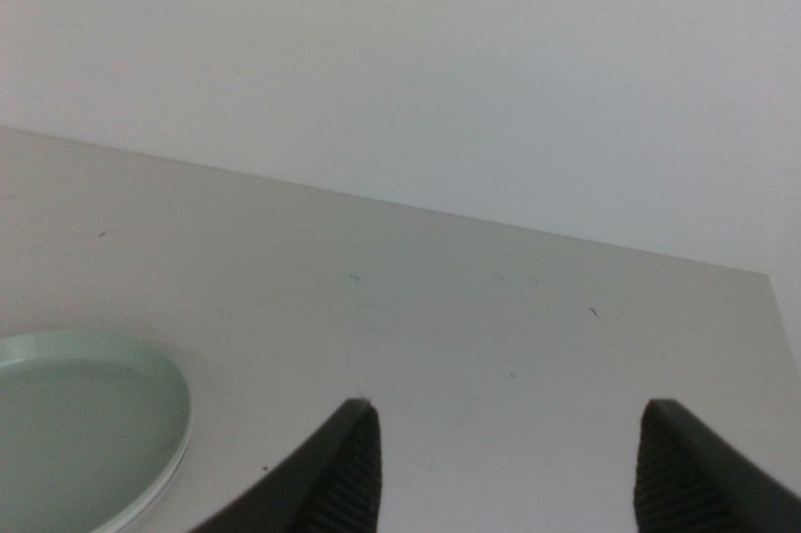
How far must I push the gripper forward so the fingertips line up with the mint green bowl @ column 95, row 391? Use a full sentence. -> The gripper's remaining advance to be level with the mint green bowl @ column 95, row 391 is 28.8 centimeters.
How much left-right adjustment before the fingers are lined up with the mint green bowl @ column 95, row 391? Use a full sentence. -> Measured sideways from the fingers, the position of the mint green bowl @ column 95, row 391 is 25.9 centimeters left.
